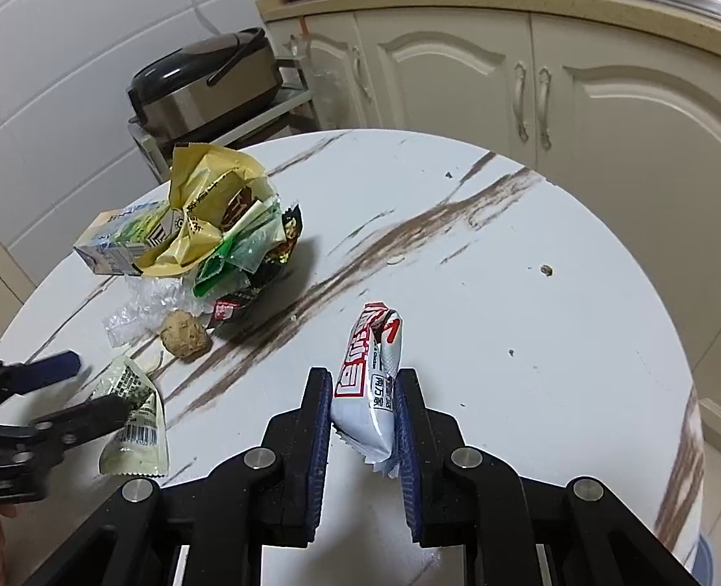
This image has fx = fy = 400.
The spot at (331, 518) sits 0.14 m from the camera.
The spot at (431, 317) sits 0.19 m from the camera.
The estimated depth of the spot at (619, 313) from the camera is 0.16 m.
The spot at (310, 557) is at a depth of 0.13 m.
